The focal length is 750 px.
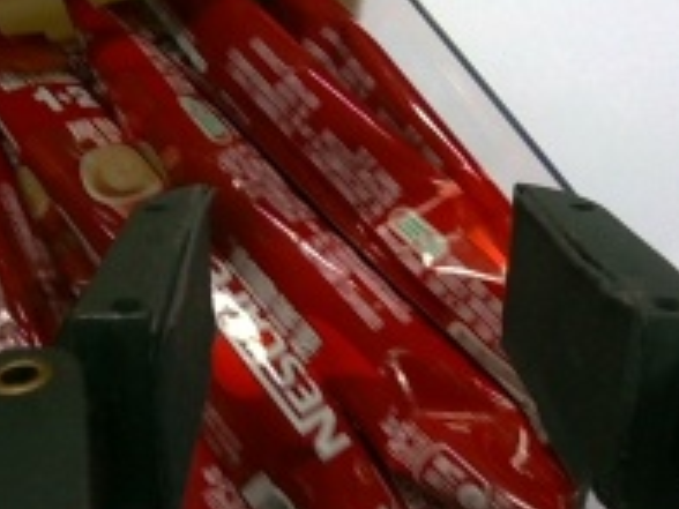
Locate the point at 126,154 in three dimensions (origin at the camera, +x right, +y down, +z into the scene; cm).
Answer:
(-4.0, -1.9, 13.9)

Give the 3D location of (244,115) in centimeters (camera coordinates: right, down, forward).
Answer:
(-1.9, -2.8, 15.0)

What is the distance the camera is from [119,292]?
0.073m

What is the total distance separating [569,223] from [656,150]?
166 millimetres

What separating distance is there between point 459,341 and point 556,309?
44 mm

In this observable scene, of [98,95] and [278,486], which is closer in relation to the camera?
[278,486]

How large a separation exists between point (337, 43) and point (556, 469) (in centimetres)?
9.3

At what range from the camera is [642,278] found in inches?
3.03

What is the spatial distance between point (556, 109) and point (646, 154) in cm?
3.1

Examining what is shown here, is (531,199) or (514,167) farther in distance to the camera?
(514,167)

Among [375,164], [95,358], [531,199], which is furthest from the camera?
[375,164]

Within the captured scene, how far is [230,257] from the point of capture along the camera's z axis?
0.437ft

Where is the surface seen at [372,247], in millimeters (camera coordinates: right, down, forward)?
(6, -1, 136)

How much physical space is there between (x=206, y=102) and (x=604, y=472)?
10.0 centimetres

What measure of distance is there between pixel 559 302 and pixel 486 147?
15.3 cm

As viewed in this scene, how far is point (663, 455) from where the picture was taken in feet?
0.247

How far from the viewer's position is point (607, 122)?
241mm

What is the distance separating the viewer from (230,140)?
140mm

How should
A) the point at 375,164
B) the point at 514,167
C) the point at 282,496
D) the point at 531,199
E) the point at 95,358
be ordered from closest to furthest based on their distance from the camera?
the point at 95,358, the point at 531,199, the point at 282,496, the point at 375,164, the point at 514,167

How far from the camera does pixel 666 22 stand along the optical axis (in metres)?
0.271

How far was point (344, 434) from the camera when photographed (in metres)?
0.121

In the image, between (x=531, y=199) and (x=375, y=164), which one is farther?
(x=375, y=164)

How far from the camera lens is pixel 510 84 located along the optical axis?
249 mm
